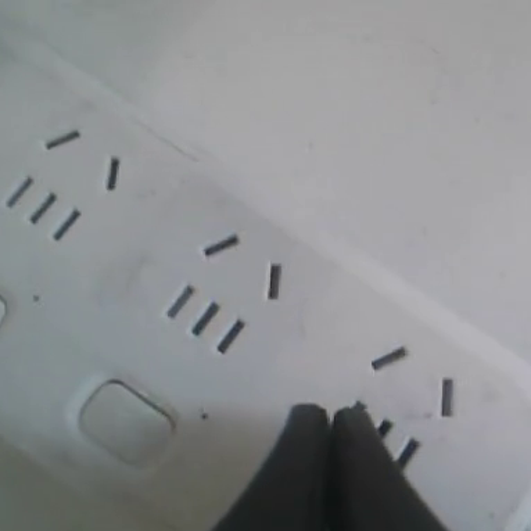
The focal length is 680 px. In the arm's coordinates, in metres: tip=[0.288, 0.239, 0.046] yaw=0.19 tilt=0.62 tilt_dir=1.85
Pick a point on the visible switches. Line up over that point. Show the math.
Visible switches: pixel (125, 420)
Spot straight below the gripper: (339, 483)
Error right in the image: about -0.048 m
Error up in the image: about 0.012 m
Image right, in the arm's axes = (cos(yaw), sin(yaw)) = (cos(0.19), sin(0.19)) = (0.982, 0.189)
Image up, in the arm's axes = (-sin(yaw), cos(yaw)) = (-0.189, 0.982)
Move = error right * image right + error up * image up = -0.048 * (0.982, 0.189) + 0.012 * (-0.189, 0.982) = (-0.049, 0.003) m
Goal = tip + move = (0.288, 0.239) + (-0.049, 0.003) = (0.239, 0.242) m
Length of the move = sqrt((-0.049)^2 + 0.003^2) = 0.049 m
Lined up before moving (within 0.02 m)? 0.049 >= 0.02, so no
